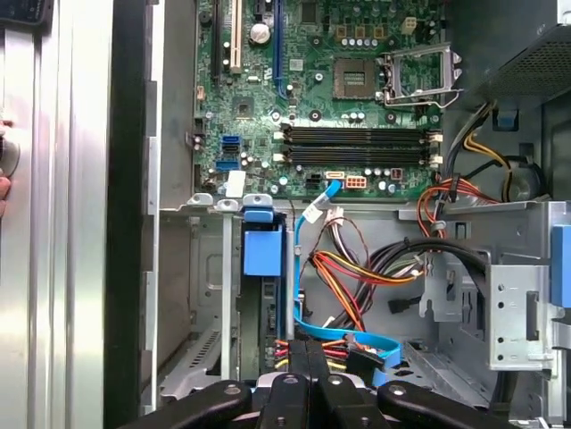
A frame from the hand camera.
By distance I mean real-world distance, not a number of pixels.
distance between the spot at [54, 361] and the spot at [438, 207]:
0.42 metres
distant one of the spot at [462, 127], the spot at [518, 80]:
the spot at [462, 127]
distance camera to the spot at [54, 361]:
0.36 metres
camera distance the spot at [438, 207] minus the spot at [220, 360]:
0.06 metres
depth to the spot at [442, 61]:
0.33 metres
depth reading for the spot at [334, 91]:
0.34 metres
true distance the spot at [334, 91] to the spot at [442, 61]:
0.11 metres
Distance (the spot at [220, 360], the spot at [462, 127]):
0.32 metres
